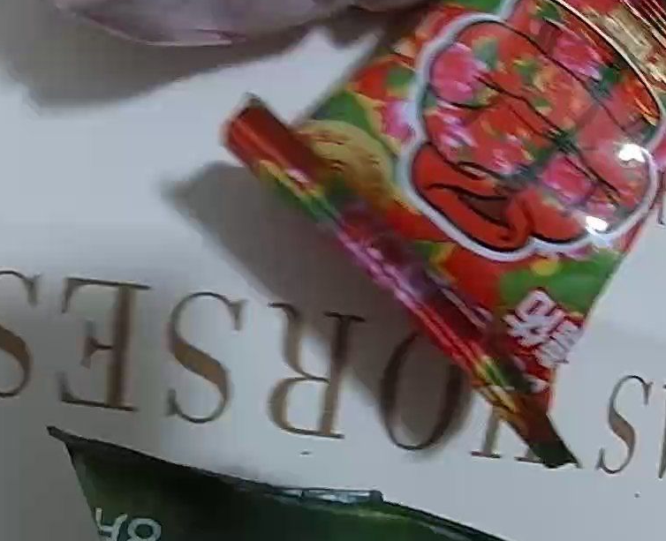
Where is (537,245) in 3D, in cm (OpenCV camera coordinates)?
(4.0, -0.6, 10.2)

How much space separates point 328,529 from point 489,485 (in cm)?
6.1

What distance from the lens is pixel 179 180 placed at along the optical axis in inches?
4.00

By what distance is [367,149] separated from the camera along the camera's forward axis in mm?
97

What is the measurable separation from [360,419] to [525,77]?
3.15 inches

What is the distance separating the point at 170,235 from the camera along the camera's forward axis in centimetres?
10.1

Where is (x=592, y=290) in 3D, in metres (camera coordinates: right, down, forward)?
(0.053, 0.002, 0.103)

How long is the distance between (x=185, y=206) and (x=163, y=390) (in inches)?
1.44

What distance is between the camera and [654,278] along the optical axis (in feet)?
0.401

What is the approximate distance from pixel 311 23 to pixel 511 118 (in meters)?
0.044

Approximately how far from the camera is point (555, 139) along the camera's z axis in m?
0.103

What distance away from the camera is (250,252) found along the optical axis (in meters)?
0.104

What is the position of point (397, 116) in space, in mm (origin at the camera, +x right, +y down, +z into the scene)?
(12, -29, 99)

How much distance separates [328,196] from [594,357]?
0.250ft

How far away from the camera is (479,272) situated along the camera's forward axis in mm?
99

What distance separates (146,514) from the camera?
66 millimetres

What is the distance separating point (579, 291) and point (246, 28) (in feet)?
0.266

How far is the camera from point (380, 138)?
9.8 centimetres
